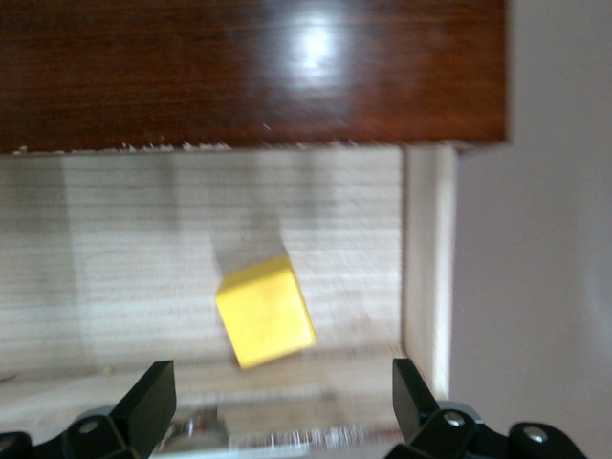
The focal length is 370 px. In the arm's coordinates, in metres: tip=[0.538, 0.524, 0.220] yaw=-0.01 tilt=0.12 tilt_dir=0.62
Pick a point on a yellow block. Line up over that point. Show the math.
Yellow block: at (260, 301)
Where the gripper would land: (279, 318)
Gap right in the image ≈ -0.012 m
Gap up in the image ≈ 0.011 m
Image right, in the arm's axes = (cos(yaw), sin(yaw)) = (cos(-0.01), sin(-0.01)) = (1.000, -0.010)
Image up, in the arm's axes = (-sin(yaw), cos(yaw)) = (0.010, 1.000)
Move = gap right × image right + gap up × image up = -0.012 × (1.000, -0.010) + 0.011 × (0.010, 1.000) = (-0.012, 0.011) m
Goal = tip + move = (0.538, 0.524) + (-0.012, 0.011) = (0.526, 0.535) m
Length of the move = √((-0.012)² + 0.011²) = 0.016 m
Lined up already (within 0.02 m)? 0.016 < 0.02, so yes
